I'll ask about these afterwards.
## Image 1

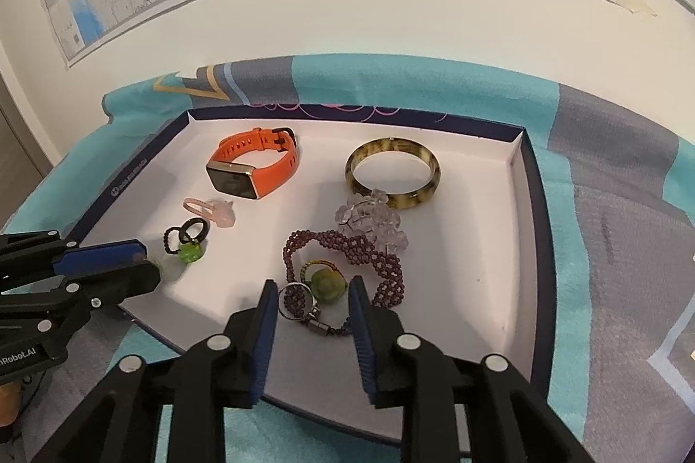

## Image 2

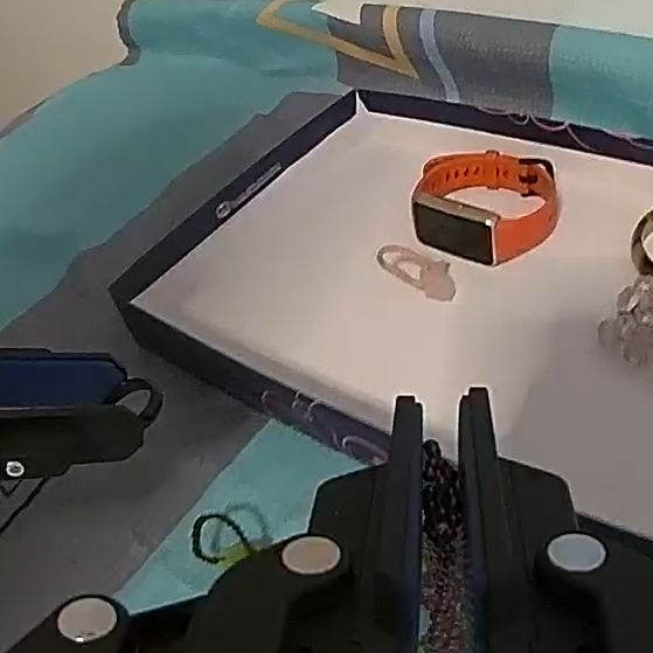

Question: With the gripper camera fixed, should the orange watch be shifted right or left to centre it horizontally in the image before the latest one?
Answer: right

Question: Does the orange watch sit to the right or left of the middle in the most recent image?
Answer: right

